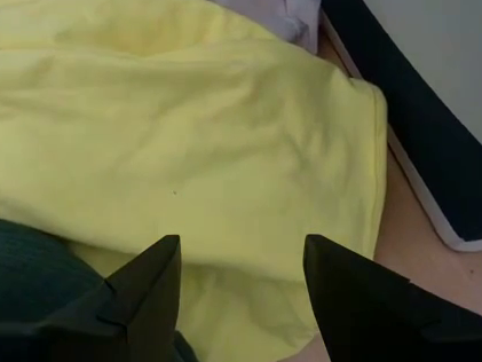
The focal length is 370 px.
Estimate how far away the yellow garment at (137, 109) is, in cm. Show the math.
Physical size ≈ 16.6 cm
Endpoints: (58, 234), (206, 1)
Size in the image = sqrt((206 - 58)^2 + (234 - 1)^2) = 276 px
Distance = focal length * physical size / size in the image = 370 * 16.6 / 276 = 22.3 cm
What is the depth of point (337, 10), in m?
0.300
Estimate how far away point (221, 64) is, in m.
0.212
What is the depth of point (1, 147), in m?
0.212
